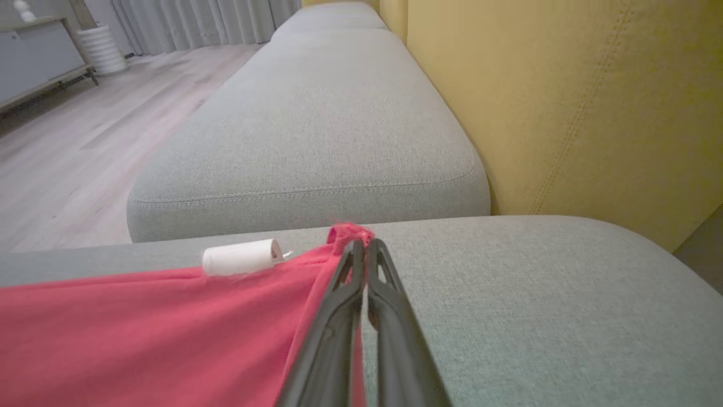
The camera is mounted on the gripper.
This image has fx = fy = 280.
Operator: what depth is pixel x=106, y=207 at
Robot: Approx. 0.942 m.
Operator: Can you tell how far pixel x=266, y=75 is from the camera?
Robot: Approx. 0.655 m.
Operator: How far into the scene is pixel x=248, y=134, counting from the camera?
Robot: Approx. 0.439 m.
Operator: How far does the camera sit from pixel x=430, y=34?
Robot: Approx. 0.770 m.
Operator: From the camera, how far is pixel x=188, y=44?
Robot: Approx. 2.908 m.
